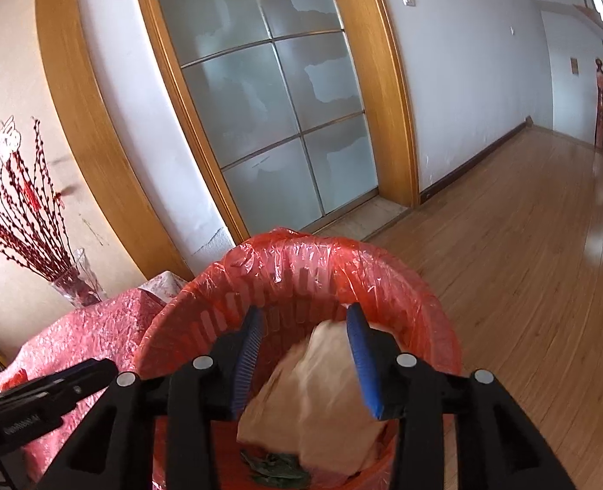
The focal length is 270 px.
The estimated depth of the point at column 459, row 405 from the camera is 6 cm.
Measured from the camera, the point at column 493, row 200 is 134 cm away.
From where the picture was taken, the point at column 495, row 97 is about 155 cm away.
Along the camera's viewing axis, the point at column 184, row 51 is 82 cm out.
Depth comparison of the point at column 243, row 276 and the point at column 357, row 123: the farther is the point at column 357, row 123.
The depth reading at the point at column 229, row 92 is 101 cm.
